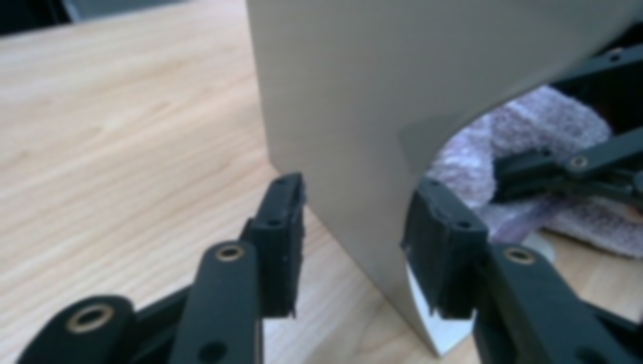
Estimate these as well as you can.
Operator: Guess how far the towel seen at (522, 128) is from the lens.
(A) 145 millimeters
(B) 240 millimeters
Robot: A
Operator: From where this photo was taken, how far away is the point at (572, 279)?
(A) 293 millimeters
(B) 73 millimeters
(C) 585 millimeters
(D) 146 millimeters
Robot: D
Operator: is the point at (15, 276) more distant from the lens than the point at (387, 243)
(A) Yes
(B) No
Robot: A
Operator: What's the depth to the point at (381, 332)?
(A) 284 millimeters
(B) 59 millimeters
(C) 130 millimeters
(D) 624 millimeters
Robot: C
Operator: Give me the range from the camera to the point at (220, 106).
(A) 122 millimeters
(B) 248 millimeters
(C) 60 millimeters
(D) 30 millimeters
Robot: B
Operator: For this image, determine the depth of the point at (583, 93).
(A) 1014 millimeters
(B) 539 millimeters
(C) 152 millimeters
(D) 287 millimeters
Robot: C
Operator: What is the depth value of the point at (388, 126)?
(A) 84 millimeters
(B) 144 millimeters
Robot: A
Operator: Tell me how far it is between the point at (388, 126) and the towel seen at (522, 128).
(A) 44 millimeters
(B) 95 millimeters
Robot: B
